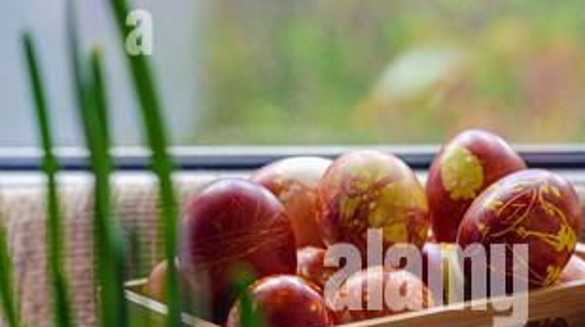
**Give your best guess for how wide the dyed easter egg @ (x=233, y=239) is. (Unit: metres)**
0.049 metres.

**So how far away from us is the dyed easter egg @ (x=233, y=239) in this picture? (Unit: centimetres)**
83.1 centimetres.

